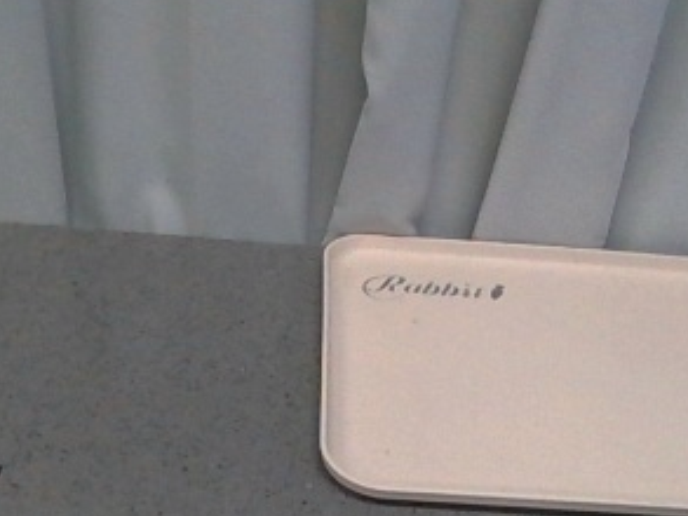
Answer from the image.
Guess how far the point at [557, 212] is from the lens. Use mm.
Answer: 693 millimeters from the camera.
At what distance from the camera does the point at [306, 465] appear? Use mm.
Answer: Maybe 497 millimeters.
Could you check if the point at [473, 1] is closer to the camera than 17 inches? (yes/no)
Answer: no
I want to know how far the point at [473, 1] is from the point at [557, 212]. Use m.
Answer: I'd say 0.165 meters.
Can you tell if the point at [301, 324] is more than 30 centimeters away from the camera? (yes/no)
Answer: yes
